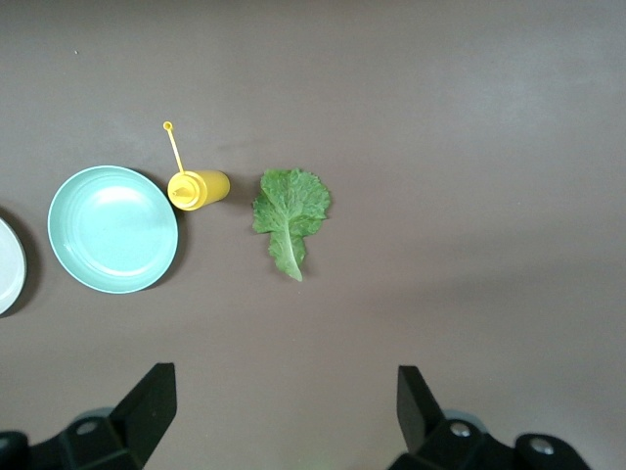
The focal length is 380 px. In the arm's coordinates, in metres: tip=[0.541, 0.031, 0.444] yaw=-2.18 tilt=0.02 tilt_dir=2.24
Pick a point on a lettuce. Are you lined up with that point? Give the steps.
Lettuce: pixel (291, 211)
Where the gripper would land: (307, 237)
Offset right in the picture ≈ -0.023 m
Offset up in the picture ≈ 0.043 m
Picture right, in the arm's axes = (cos(yaw), sin(yaw)) = (cos(-2.18), sin(-2.18)) = (-0.572, -0.820)
Picture up, in the arm's axes = (-sin(yaw), cos(yaw)) = (0.820, -0.572)
Move = offset right × picture right + offset up × picture up = -0.023 × (-0.572, -0.820) + 0.043 × (0.820, -0.572) = (0.048, -0.006) m
Target = tip + move = (0.541, 0.031) + (0.048, -0.006) = (0.589, 0.025) m
Distance to move = √(0.048² + (-0.006)²) = 0.048 m
Lined up (within 0.02 m)? 0.048 ≥ 0.02, so no
